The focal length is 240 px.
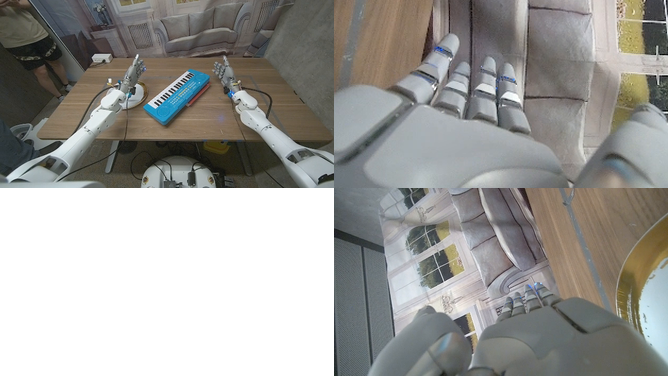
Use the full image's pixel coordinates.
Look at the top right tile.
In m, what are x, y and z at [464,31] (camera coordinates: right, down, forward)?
(-0.079, -0.130, 0.523)

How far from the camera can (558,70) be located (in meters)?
0.53

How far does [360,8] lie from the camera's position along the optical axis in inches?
9.62

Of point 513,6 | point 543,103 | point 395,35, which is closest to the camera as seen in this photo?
point 395,35

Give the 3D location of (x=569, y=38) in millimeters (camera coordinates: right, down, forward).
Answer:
(151, -113, 496)

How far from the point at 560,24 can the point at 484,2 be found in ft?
0.56

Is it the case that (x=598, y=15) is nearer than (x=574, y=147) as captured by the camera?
Yes

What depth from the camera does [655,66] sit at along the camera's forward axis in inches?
20.21

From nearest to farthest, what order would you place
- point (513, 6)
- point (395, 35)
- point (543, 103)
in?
point (395, 35), point (513, 6), point (543, 103)

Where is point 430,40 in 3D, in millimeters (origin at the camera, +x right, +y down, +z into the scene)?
(-150, -108, 521)

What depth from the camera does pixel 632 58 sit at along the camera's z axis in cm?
51.1

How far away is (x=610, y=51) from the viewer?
50.6 cm

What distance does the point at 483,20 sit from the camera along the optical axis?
51.2 centimetres

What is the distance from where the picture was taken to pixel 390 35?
333 millimetres

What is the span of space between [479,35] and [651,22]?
1.338 ft

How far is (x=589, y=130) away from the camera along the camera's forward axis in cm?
56.5

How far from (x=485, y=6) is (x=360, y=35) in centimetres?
29.4

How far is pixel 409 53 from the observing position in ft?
1.42

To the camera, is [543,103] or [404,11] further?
[543,103]

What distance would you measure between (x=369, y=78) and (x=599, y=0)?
1.559 feet

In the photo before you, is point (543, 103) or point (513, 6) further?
point (543, 103)

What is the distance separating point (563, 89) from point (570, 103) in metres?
0.04

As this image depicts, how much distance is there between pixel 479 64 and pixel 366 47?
27.8cm
